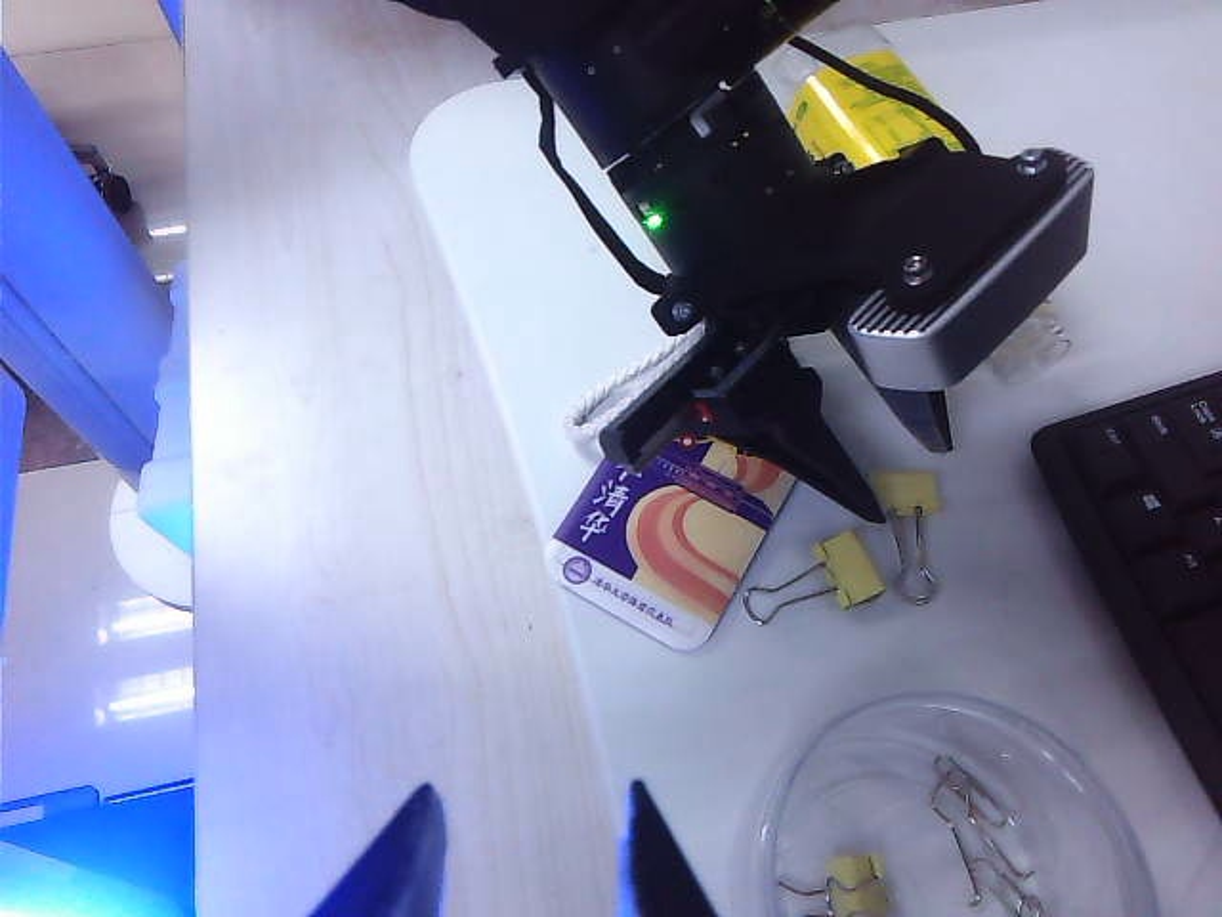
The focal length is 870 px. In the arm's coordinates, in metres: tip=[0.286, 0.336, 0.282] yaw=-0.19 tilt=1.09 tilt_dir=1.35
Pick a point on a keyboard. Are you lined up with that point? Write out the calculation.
Keyboard: pixel (1131, 469)
Spot straight below the gripper: (557, 909)
Offset right in the image ≈ 0.204 m
Offset up in the image ≈ 0.148 m
Image right, in the arm's axes = (cos(yaw), sin(yaw)) = (cos(-0.19), sin(-0.19)) = (0.982, -0.189)
Image up, in the arm's axes = (-sin(yaw), cos(yaw)) = (0.189, 0.982)
Move = offset right × image right + offset up × image up = 0.204 × (0.982, -0.189) + 0.148 × (0.189, 0.982) = (0.228, 0.107) m
Goal = tip + move = (0.286, 0.336) + (0.228, 0.107) = (0.514, 0.443) m
Distance to move = √(0.228² + 0.107²) = 0.252 m
Lined up (within 0.02 m)? 0.252 ≥ 0.02, so no
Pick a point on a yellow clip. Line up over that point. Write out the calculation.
Yellow clip: pixel (842, 554)
Spot straight below the gripper: (557, 909)
Offset right in the image ≈ 0.099 m
Offset up in the image ≈ 0.117 m
Image right, in the arm's axes = (cos(yaw), sin(yaw)) = (cos(-0.19), sin(-0.19)) = (0.982, -0.189)
Image up, in the arm's axes = (-sin(yaw), cos(yaw)) = (0.189, 0.982)
Move = offset right × image right + offset up × image up = 0.099 × (0.982, -0.189) + 0.117 × (0.189, 0.982) = (0.119, 0.096) m
Goal = tip + move = (0.286, 0.336) + (0.119, 0.096) = (0.405, 0.432) m
Distance to move = √(0.119² + 0.096²) = 0.153 m
Lined up before moving (within 0.02 m)? 0.153 ≥ 0.02, so no
